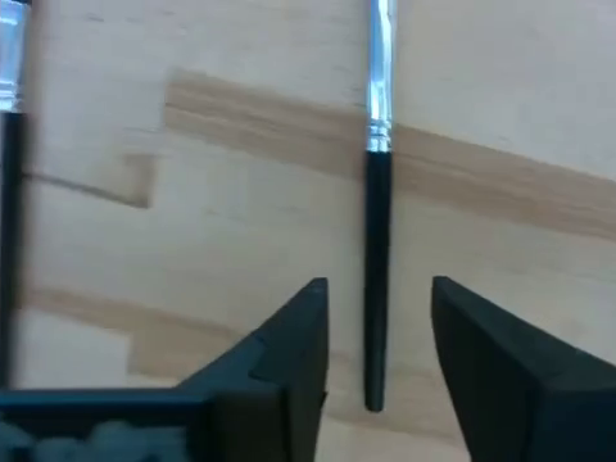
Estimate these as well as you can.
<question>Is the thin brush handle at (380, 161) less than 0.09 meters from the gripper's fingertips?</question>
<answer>yes</answer>
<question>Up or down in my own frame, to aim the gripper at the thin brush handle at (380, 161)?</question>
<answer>up</answer>
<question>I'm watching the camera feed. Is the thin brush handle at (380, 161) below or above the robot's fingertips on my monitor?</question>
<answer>above</answer>
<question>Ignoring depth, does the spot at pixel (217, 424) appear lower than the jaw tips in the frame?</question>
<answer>yes</answer>
